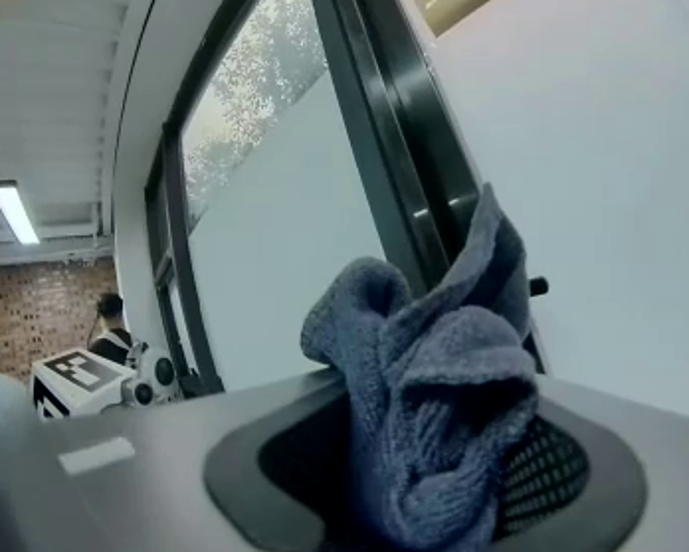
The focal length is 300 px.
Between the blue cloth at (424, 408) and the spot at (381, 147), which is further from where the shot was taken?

Looks like the spot at (381, 147).

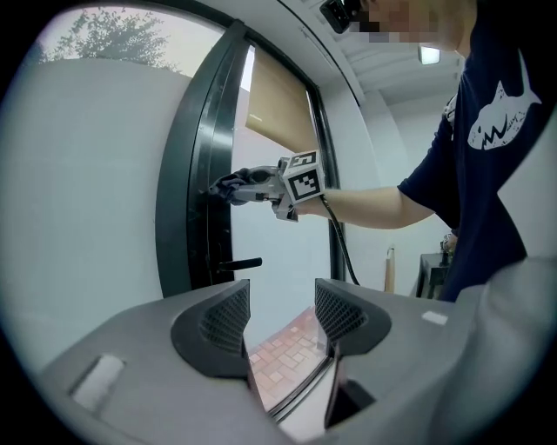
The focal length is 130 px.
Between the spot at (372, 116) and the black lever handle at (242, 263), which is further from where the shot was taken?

Looks like the spot at (372, 116).

